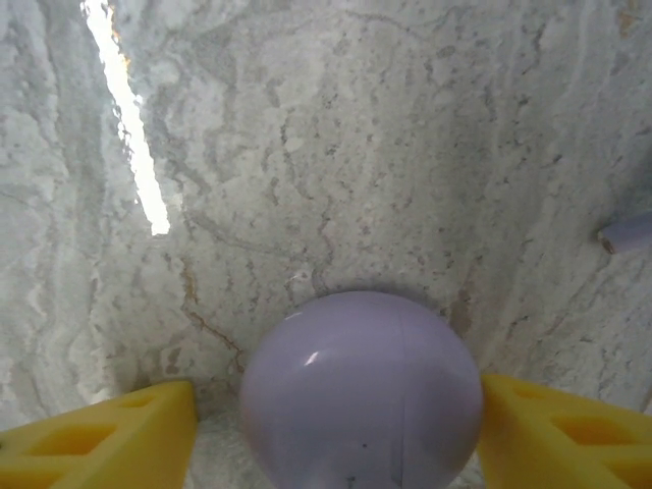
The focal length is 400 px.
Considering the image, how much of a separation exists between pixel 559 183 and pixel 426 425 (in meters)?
0.055

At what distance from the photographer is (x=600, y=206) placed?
8.3cm

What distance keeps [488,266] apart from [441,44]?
0.150 feet

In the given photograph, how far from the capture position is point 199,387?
9.2 cm

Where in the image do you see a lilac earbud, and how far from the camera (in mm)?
(627, 232), 83 mm

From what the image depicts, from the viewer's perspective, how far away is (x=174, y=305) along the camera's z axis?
8.5 cm

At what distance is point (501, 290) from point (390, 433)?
4.0 cm

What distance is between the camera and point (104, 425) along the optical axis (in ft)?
0.232

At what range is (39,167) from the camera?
0.248ft

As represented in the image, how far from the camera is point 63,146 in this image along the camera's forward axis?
75 millimetres

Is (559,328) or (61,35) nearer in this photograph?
(61,35)

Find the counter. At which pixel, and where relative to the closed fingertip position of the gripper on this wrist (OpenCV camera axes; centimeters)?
(357,153), offset (0.5, -5.3, -1.6)

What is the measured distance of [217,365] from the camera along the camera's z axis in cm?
9.0

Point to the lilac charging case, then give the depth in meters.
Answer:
[362, 378], 0.072 meters

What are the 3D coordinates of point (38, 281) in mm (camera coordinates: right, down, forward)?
(-60, 8, 82)

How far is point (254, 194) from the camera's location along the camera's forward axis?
0.259 feet

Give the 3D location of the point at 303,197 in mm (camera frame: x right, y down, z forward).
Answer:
(-5, -10, 80)

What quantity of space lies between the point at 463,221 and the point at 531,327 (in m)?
0.032
